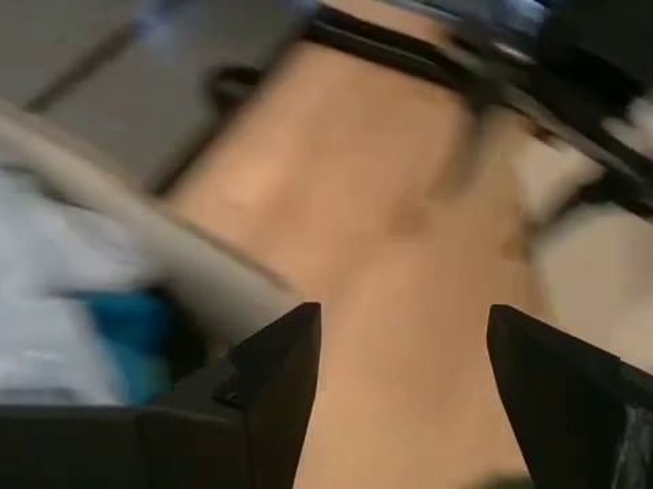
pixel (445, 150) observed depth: 61.4 centimeters
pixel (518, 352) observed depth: 8.3 centimeters
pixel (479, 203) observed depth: 56.1 centimeters
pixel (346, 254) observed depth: 50.6 centimeters
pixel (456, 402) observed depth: 41.7 centimeters
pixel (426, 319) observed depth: 46.4 centimeters
